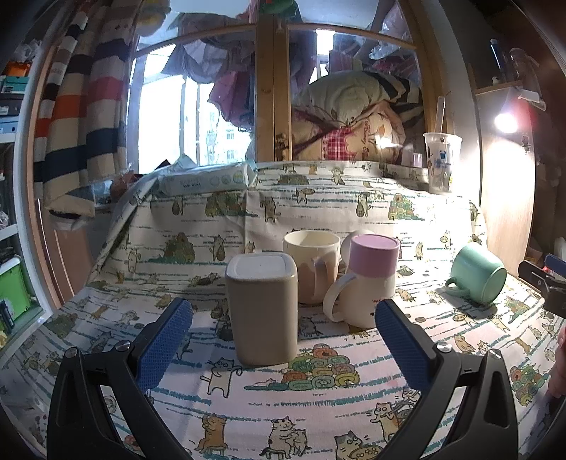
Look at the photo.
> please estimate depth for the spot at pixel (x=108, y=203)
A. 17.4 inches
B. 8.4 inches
A. 17.4 inches
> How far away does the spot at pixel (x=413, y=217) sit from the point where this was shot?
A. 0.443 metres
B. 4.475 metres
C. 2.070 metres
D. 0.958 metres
A. 0.443 metres
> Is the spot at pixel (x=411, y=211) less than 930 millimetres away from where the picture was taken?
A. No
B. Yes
B. Yes
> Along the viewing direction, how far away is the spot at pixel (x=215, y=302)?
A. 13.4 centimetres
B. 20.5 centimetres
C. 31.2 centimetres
C. 31.2 centimetres
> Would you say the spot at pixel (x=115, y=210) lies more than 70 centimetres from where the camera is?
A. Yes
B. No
B. No
